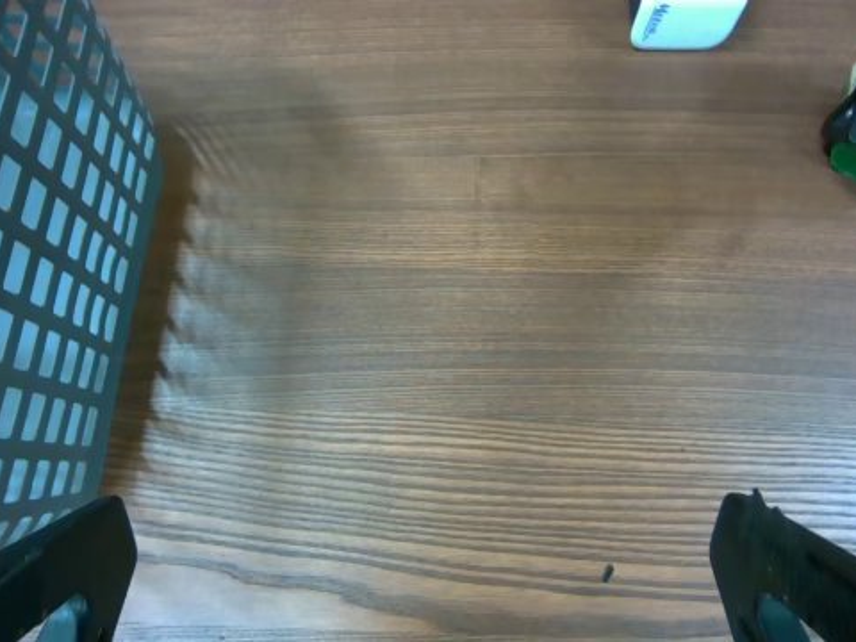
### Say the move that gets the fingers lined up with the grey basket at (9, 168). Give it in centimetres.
20.6 to the left / 1.6 up

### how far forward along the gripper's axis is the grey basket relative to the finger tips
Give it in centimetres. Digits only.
21.7

